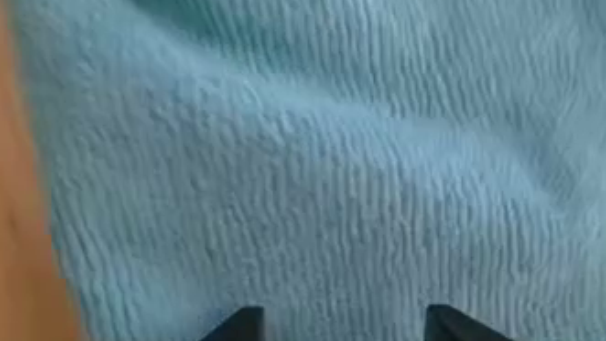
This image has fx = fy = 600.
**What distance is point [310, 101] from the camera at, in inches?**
4.7 in.

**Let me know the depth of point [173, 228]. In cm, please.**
11.6 cm.

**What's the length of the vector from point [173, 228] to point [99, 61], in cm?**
3.4 cm.

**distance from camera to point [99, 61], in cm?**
11.4 cm.

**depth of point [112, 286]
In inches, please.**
4.5 in.

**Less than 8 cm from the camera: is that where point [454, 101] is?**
No.

